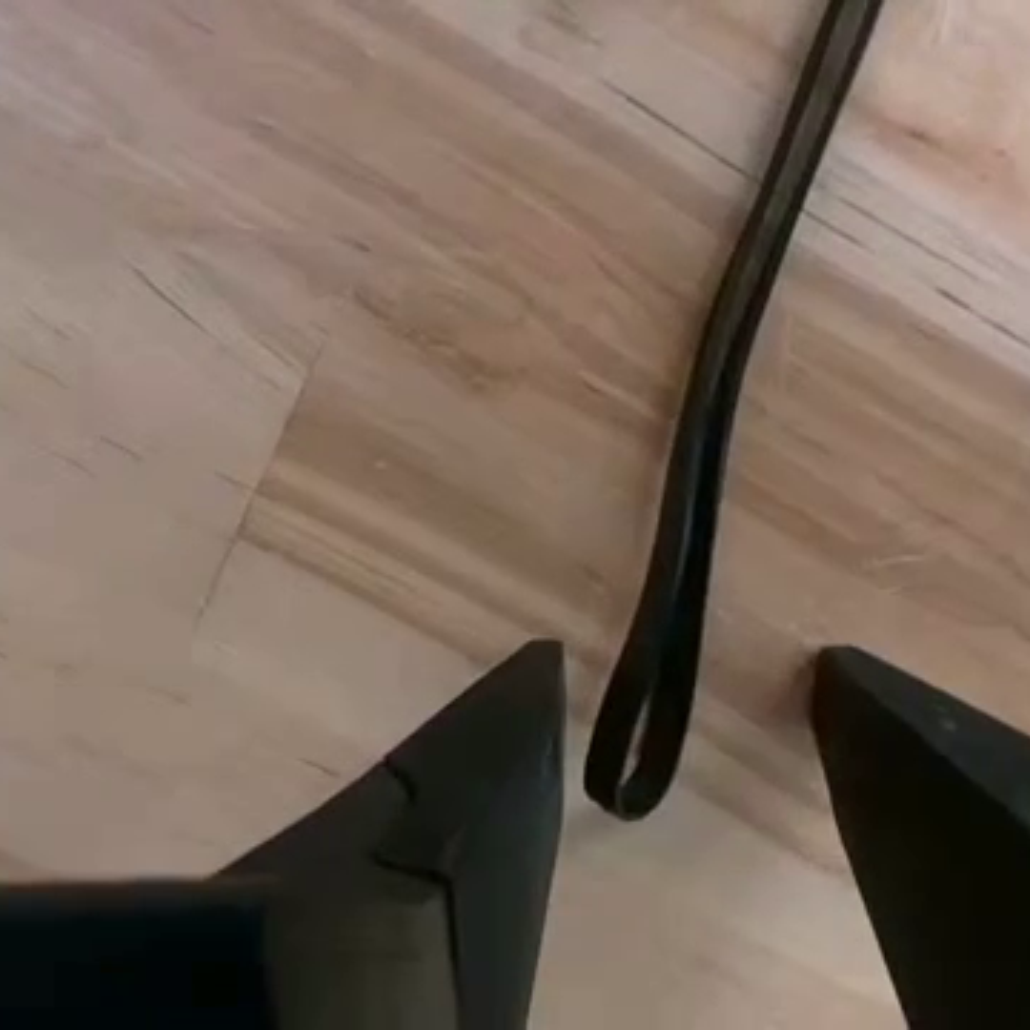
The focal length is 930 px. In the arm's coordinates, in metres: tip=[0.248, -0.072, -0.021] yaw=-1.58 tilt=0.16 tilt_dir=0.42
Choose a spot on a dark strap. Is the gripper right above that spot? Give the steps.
Dark strap: pixel (696, 462)
Spot straight below the gripper: (711, 673)
Error right in the image: about -0.002 m
Error up in the image: about 0.025 m
Image right, in the arm's axes = (cos(yaw), sin(yaw)) = (cos(-1.58), sin(-1.58)) = (-0.009, -1.000)
Image up, in the arm's axes = (-sin(yaw), cos(yaw)) = (1.000, -0.009)
Move = error right * image right + error up * image up = -0.002 * (-0.009, -1.000) + 0.025 * (1.000, -0.009) = (0.025, 0.002) m
Target = tip + move = (0.248, -0.072) + (0.025, 0.002) = (0.273, -0.070) m
Distance to move = sqrt(0.025^2 + 0.002^2) = 0.025 m
Lined up (within 0.02 m)? 0.025 >= 0.02, so no
